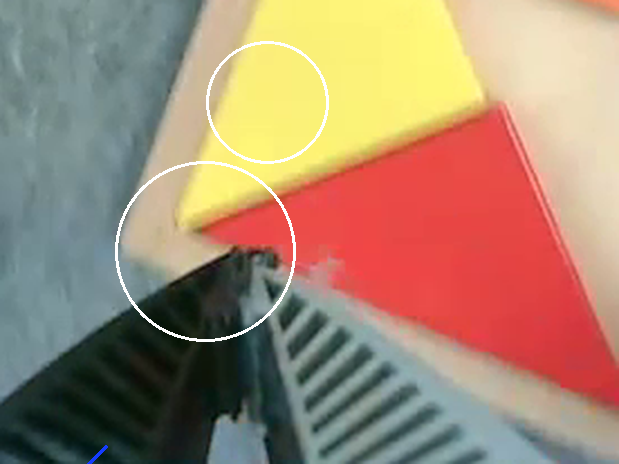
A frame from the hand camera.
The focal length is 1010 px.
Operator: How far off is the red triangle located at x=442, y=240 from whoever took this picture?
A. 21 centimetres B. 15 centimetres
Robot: A
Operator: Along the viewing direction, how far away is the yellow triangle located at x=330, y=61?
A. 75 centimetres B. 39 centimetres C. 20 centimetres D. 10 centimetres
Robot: C
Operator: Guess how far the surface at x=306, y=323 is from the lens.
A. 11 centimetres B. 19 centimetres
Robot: A
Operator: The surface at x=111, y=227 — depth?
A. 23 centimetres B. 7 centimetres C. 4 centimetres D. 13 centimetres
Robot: A
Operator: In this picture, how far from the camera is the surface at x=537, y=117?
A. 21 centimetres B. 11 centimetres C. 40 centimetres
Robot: A
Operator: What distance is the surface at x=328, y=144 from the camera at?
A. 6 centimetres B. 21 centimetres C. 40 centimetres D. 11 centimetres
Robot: B
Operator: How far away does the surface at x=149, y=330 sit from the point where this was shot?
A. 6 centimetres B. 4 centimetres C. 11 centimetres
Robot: C
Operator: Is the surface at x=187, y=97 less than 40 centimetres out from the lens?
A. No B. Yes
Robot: B
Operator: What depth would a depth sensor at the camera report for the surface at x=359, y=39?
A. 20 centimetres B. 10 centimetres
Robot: A
